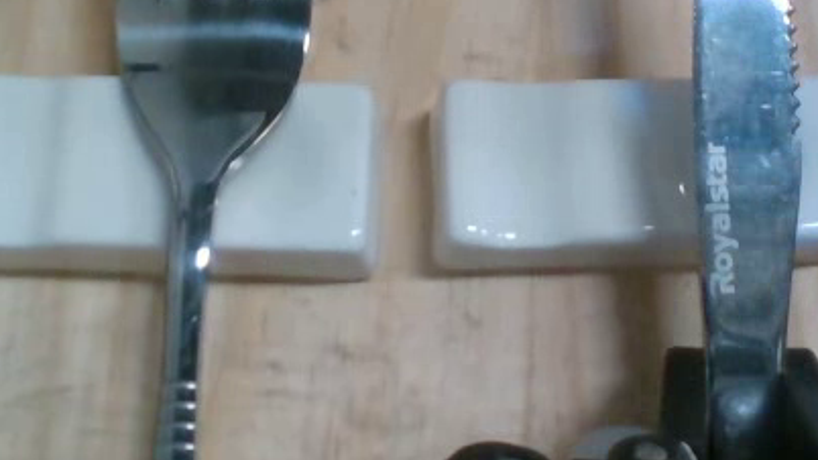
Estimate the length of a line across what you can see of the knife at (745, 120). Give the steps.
True size ≈ 1.5 cm
Opposite edges: (694, 123), (795, 119)
Size in the image = √((795 - 694)² + (123 - 119)²) = 101 px
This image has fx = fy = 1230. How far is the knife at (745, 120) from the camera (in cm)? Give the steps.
Distance from the camera = focal length × true size / size in the image = 1230 × 1.5 / 101 = 18.3 cm
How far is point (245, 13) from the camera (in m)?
0.211
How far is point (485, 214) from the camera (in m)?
0.212
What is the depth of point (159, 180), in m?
0.207
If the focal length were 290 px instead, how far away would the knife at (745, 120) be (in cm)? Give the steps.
Distance from the camera = focal length × true size / size in the image = 290 × 1.5 / 101 = 4.3 cm
